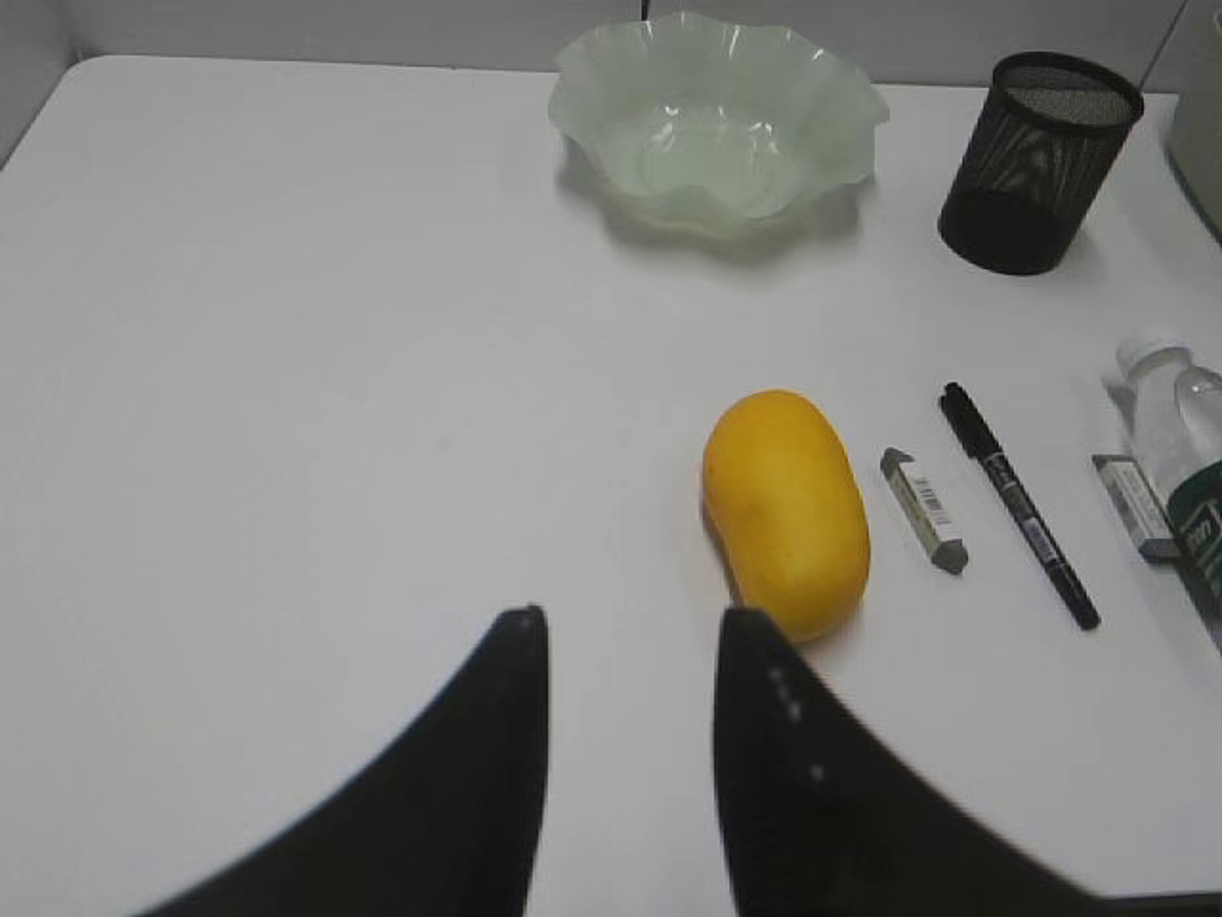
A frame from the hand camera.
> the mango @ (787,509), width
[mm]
The mango @ (787,509): about 62 millimetres.
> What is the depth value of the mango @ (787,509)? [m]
Somewhere near 0.376 metres.
